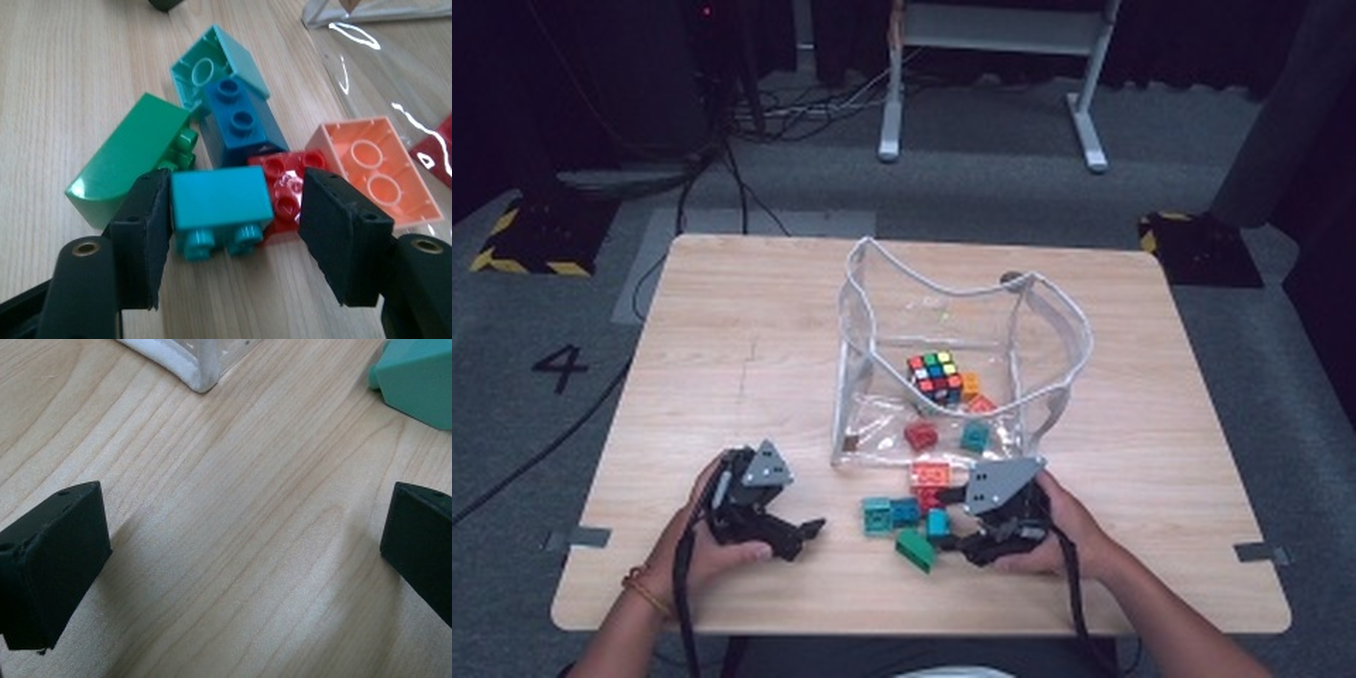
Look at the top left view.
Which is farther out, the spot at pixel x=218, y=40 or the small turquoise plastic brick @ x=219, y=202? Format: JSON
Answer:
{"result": "spot at pixel x=218, y=40"}
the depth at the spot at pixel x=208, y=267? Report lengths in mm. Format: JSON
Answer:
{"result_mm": 119}
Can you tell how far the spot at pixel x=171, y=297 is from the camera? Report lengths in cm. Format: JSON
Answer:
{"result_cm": 11.2}
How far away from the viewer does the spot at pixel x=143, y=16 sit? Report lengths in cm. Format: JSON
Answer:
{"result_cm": 18.0}
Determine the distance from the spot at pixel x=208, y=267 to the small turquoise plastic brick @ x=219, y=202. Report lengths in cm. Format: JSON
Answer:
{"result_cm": 3.5}
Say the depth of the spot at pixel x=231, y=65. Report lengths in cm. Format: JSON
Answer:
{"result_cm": 12.9}
